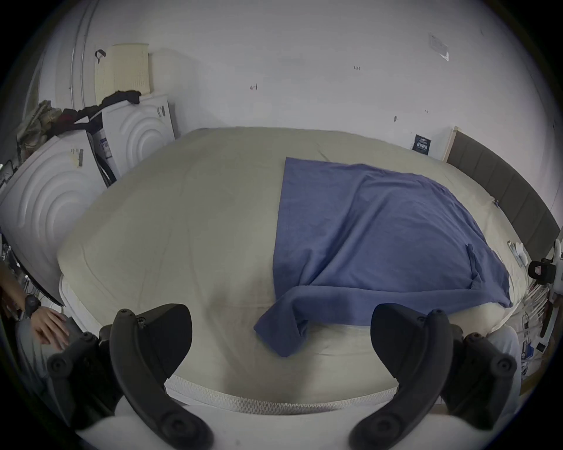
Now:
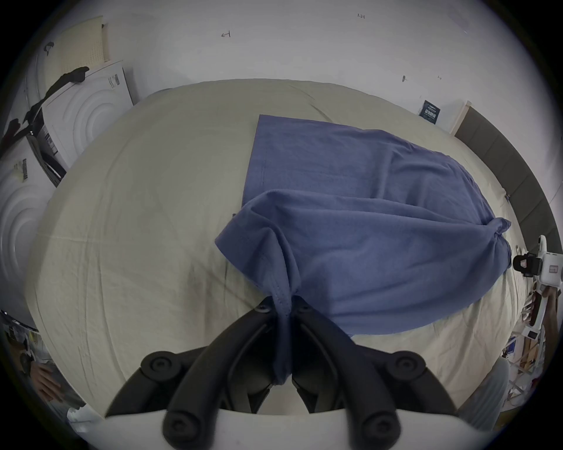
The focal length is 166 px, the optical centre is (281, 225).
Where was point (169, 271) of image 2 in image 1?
[243, 221]
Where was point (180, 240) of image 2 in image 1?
[249, 209]
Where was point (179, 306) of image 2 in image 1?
[249, 234]
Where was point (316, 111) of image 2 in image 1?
[321, 155]
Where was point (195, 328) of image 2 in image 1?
[258, 242]
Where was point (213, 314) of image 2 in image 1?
[268, 236]
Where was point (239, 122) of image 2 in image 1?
[273, 161]
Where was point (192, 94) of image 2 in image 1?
[232, 137]
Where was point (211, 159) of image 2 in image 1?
[261, 179]
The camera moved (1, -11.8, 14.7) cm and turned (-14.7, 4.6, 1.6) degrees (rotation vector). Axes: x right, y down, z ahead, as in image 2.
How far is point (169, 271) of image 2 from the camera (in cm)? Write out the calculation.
In image 1: (243, 221)
Lens distortion: too large to triangulate
Estimated depth: about 12.3 cm
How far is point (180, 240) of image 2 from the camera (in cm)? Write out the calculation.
In image 1: (249, 209)
Lens distortion: too large to triangulate
Estimated depth: about 13.9 cm
